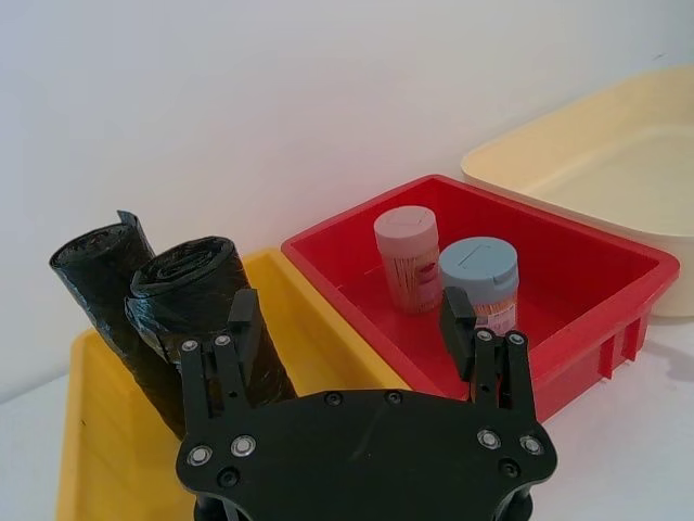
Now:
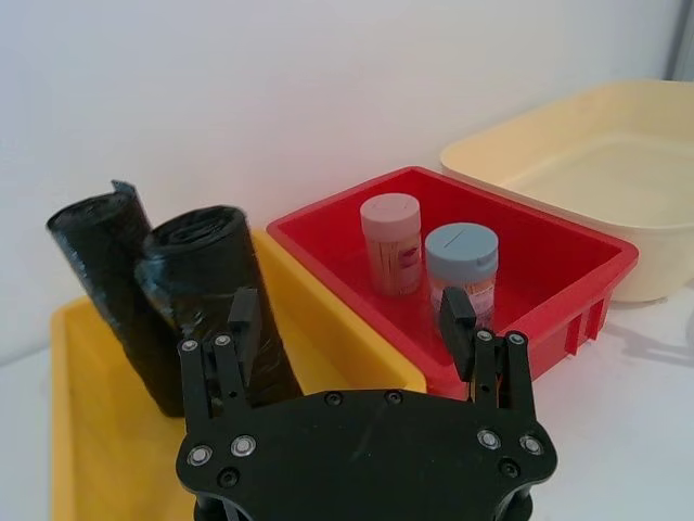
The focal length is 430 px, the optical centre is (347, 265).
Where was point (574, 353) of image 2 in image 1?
[609, 376]
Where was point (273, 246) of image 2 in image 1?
[286, 265]
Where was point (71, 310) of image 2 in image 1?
[88, 339]
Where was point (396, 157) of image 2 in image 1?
[418, 165]
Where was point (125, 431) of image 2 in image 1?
[142, 457]
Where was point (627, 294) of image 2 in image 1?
[670, 308]
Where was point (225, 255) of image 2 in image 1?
[211, 291]
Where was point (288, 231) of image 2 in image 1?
[302, 249]
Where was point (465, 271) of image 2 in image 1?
[482, 291]
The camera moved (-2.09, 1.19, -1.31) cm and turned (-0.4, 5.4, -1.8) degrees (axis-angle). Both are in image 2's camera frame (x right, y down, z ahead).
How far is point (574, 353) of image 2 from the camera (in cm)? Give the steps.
Match in image 1: (609, 376)
Lens distortion: small
Without the rotation = (609, 376) rotated by (0.4, -5.4, 1.8) degrees = (553, 374)
Parallax in x = 553 - 574 = -21 px
Pixels from centre = 553 - 347 = 206 px
Depth = (focal length * move right - pixels from centre * move ahead) / parallax = (430 * (-2.09) - 206 * (-1.31)) / (-21) = (-898.7 - (-269.86)) / (-21) = -628.84 / (-21) = 29.9 cm
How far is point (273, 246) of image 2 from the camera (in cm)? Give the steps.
Match in image 1: (286, 265)
Lens distortion: small
Without the rotation = (286, 265) rotated by (0.4, -5.4, 1.8) degrees = (244, 259)
Parallax in x = 244 - 273 = -29 px
Pixels from centre = 244 - 347 = -103 px
Depth = (focal length * move right - pixels from centre * move ahead) / parallax = (430 * (-2.09) - (-103) * (-1.31)) / (-29) = (-898.7 - 134.93) / (-29) = -1033.63 / (-29) = 35.6 cm
